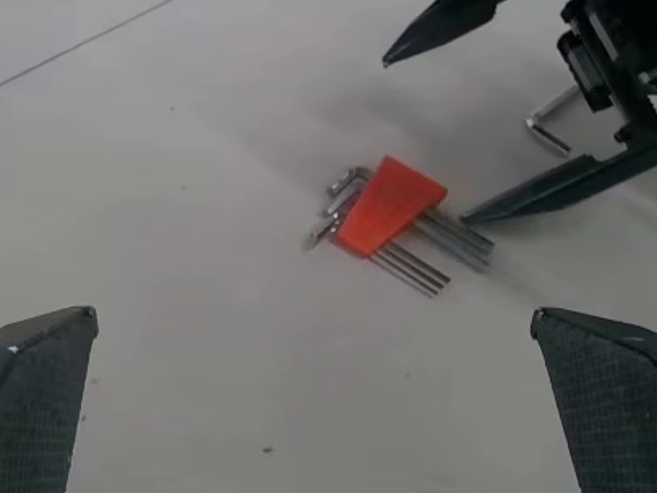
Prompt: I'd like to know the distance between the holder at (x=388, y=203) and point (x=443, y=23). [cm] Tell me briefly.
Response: Straight-line distance, the holder at (x=388, y=203) to point (x=443, y=23): 8.2 centimeters.

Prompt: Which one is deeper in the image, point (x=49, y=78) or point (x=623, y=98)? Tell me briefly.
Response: Between point (x=623, y=98) and point (x=49, y=78), the greater distance from the camera belongs to point (x=49, y=78).

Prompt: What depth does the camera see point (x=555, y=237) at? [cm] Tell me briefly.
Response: Point (x=555, y=237) is at a depth of 26.8 centimeters.

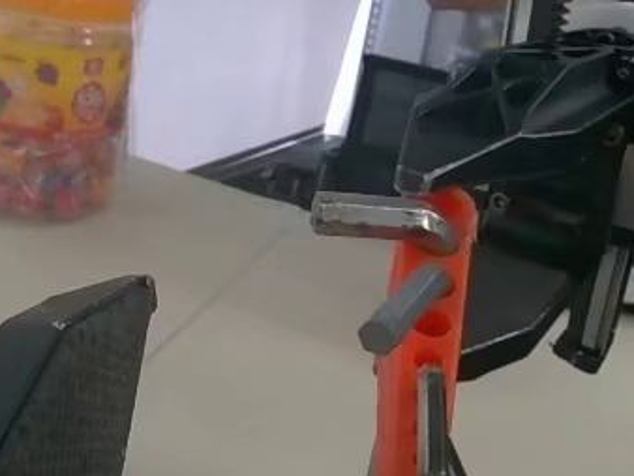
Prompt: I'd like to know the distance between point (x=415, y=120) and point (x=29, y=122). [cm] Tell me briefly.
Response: Straight-line distance, point (x=415, y=120) to point (x=29, y=122): 53.8 centimeters.

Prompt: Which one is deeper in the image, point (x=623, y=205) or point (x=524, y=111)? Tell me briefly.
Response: Between point (x=524, y=111) and point (x=623, y=205), the greater distance from the camera belongs to point (x=623, y=205).

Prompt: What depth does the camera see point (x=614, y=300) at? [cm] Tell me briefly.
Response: Point (x=614, y=300) is at a depth of 18.0 centimeters.

